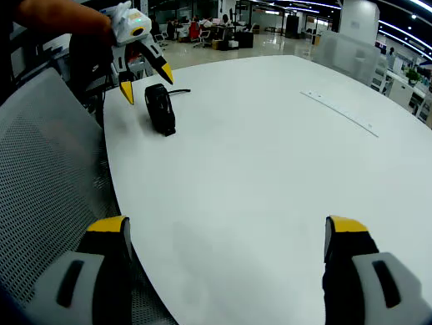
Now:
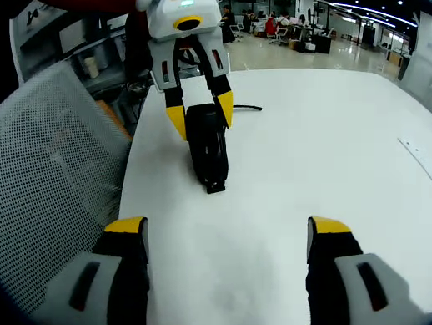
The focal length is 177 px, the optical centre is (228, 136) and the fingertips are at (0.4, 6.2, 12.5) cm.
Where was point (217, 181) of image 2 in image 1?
[169, 128]
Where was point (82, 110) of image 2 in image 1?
[69, 106]
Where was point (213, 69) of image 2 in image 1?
[154, 54]
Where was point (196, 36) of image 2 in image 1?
[139, 40]
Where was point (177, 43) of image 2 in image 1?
[127, 47]
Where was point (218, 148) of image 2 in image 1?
[167, 106]
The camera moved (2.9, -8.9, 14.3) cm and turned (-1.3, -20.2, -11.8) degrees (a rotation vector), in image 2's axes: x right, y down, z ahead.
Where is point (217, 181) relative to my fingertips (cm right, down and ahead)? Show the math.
In image 1: (169, 128)
Lens distortion: small
With the camera's turn undone = (169, 128) rotated by (1.3, 20.2, 11.8) degrees = (236, 119)
Disparity in y = 119 - 181 = -62 px
Pixels from centre = 119 - 136 = -17 px
Depth = (focal length * move down - pixels from centre * move ahead) / disparity = (177 * (-8.9) - (-17) * 14.3) / (-62) = (-1575.3 - (-243.1)) / (-62) = -1332.2 / (-62) = 21.5 cm
Right of the camera ~ -1.5 cm
Down from the camera ~ 5.7 cm
From the fingertips = (right, down, depth) - fingertips = (-1.5, 5.7, 21.5) - (0.4, 6.2, 12.5) = (-1.9, -0.5, 9.0) cm
Would the fingertips close on that exact spot? no
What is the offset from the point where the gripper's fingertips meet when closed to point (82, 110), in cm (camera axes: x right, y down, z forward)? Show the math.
In image 1: (69, 106)
Lens distortion: too large to triangulate
Depth ~ 19.9 cm
Right of the camera ~ -22.2 cm
Down from the camera ~ -3.9 cm
From the fingertips = (right, down, depth) - fingertips = (-22.2, -3.9, 19.9) - (0.4, 6.2, 12.5) = (-22.6, -10.1, 7.4) cm
Would the fingertips close on that exact spot? no
